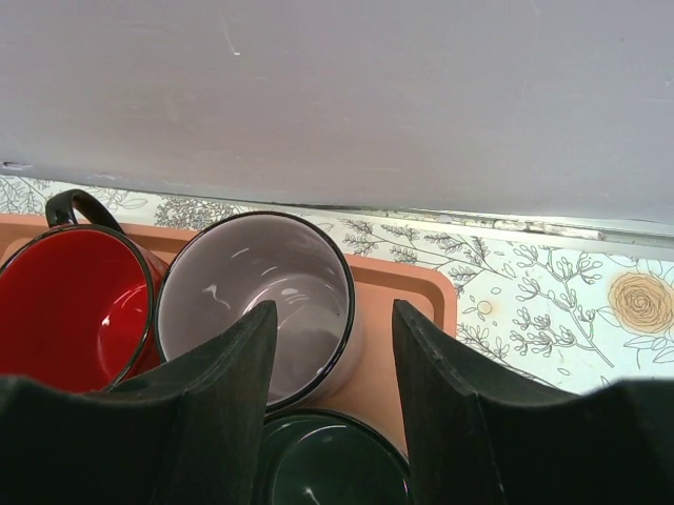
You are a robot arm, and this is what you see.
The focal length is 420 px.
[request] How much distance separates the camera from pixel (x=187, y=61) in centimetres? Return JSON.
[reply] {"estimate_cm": 21.1}
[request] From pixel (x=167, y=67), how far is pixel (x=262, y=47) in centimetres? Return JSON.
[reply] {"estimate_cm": 5.9}
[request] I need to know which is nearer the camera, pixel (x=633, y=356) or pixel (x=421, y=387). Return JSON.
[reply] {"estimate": "pixel (x=421, y=387)"}
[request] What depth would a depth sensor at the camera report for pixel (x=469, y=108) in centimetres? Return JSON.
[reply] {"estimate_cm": 21.2}
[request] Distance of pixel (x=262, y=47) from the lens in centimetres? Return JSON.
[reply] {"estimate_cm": 19.6}
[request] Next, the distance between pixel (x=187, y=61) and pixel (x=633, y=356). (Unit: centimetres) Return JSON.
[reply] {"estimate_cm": 30.4}
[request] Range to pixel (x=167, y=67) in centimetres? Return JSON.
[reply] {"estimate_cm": 21.8}
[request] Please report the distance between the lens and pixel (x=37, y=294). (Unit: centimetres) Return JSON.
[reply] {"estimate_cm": 21.2}
